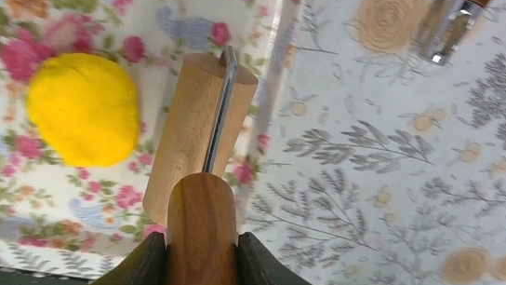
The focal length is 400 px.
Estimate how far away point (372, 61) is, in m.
0.260
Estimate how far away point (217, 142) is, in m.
0.183
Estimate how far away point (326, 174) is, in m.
0.295
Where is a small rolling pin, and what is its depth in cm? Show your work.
Position in the image: (187, 131)
Opposite edges: (164, 129), (231, 154)
Apparent size = √((231 - 164)² + (154 - 129)²) = 72 px
True size ≈ 3.8 cm
Depth = focal length × true size / apparent size = 400 × 3.8 / 72 = 21.1 cm
